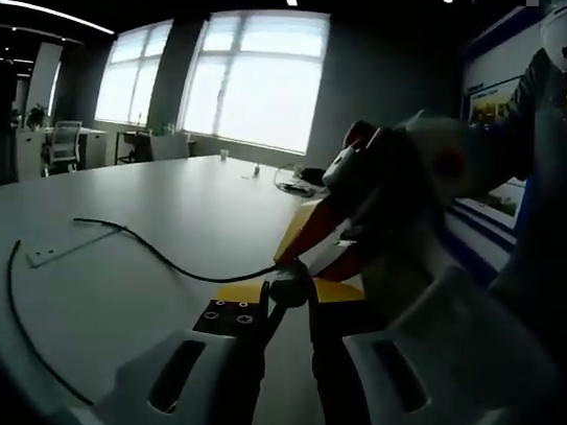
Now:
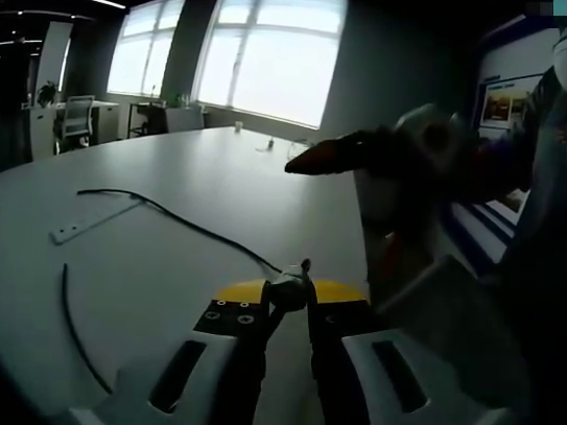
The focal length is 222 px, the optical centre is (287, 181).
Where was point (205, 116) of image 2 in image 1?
[190, 145]
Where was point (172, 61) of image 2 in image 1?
[158, 89]
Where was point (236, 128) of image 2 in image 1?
[222, 157]
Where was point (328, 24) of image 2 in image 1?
[311, 48]
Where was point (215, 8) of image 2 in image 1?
[200, 36]
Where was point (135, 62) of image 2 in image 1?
[122, 89]
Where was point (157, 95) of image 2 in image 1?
[143, 124]
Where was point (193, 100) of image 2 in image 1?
[179, 129]
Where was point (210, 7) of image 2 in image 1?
[195, 35]
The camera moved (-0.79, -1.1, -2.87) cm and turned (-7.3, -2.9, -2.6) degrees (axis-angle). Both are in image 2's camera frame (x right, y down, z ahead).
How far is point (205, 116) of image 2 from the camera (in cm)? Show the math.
In image 1: (190, 145)
Lens distortion: too large to triangulate
Estimated depth ≈ 277.4 cm
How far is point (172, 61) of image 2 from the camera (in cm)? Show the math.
In image 1: (158, 89)
Lens distortion: too large to triangulate
Estimated depth ≈ 276.4 cm
